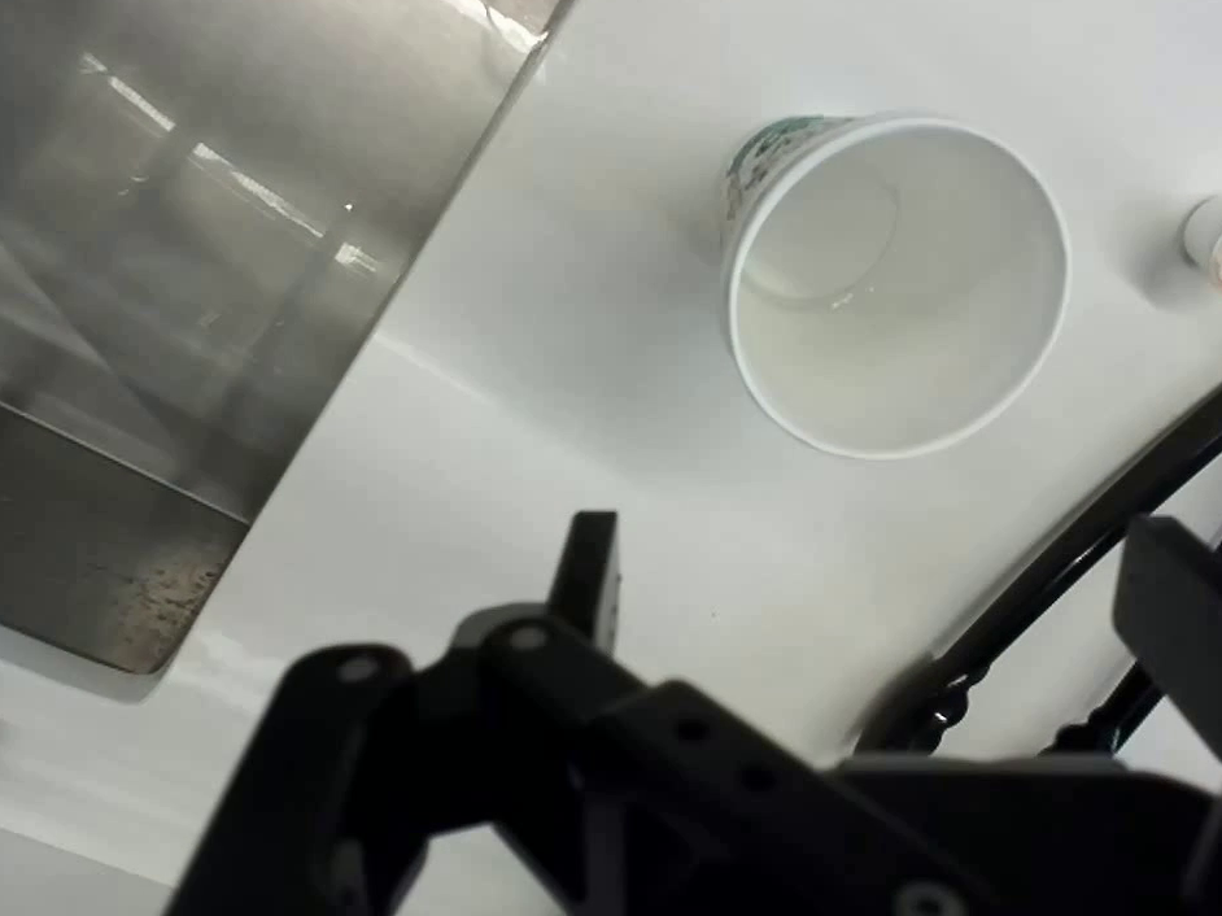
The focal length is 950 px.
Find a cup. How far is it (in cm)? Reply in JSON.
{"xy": [894, 226], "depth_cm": 35.5}
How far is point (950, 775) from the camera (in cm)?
9.5
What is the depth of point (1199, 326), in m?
0.388
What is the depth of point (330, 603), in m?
0.404
